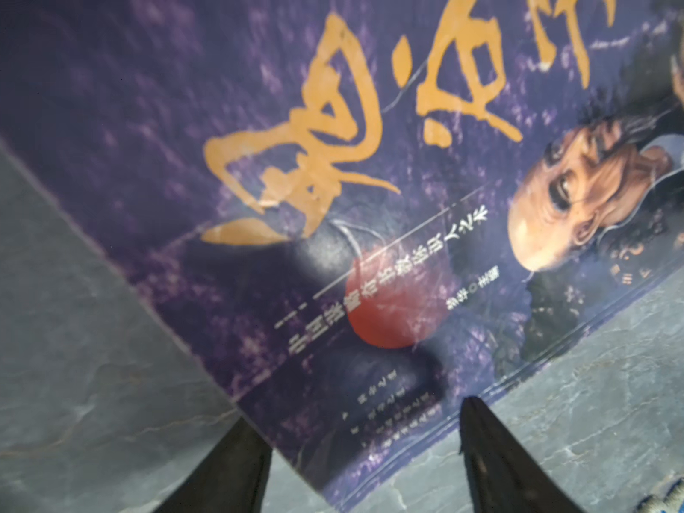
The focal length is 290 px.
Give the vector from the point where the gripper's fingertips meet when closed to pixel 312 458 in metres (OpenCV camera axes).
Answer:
(-0.014, 0.007, -0.007)

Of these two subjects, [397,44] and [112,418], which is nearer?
[397,44]

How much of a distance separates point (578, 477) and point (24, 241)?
0.870 feet

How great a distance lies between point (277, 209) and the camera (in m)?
0.063

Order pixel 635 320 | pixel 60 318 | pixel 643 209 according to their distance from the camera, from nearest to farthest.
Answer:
pixel 60 318 → pixel 643 209 → pixel 635 320

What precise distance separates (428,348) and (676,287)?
16.1cm

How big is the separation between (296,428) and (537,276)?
92 mm

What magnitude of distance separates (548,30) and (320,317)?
93 mm

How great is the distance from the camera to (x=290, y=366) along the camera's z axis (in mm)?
75

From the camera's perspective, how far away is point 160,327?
0.294 feet

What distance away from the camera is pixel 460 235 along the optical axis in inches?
3.26

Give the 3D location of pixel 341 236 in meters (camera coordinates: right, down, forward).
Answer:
(0.000, -0.005, 0.071)

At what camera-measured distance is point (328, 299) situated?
2.94 inches

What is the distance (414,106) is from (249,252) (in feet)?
0.162

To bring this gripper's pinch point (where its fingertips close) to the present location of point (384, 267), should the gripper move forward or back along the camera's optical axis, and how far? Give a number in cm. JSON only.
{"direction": "back", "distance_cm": 1.7}

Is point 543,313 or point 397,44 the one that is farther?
point 543,313

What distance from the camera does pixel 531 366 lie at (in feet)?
0.359

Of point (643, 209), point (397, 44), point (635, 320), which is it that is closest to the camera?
point (397, 44)

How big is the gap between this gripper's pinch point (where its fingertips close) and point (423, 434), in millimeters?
29

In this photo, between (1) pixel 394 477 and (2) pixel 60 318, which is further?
(1) pixel 394 477

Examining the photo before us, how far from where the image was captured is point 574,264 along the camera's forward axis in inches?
3.98

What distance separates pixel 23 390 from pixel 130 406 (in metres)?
0.025

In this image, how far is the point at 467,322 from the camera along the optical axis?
0.094 meters

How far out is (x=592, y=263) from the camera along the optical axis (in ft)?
0.341

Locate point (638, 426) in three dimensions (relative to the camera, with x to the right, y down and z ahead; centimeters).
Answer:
(18.2, 9.7, 16.5)

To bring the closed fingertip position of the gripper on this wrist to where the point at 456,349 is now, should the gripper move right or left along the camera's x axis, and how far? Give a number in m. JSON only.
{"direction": "right", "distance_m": 0.034}

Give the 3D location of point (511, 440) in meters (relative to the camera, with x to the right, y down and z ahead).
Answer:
(0.043, 0.044, 0.071)
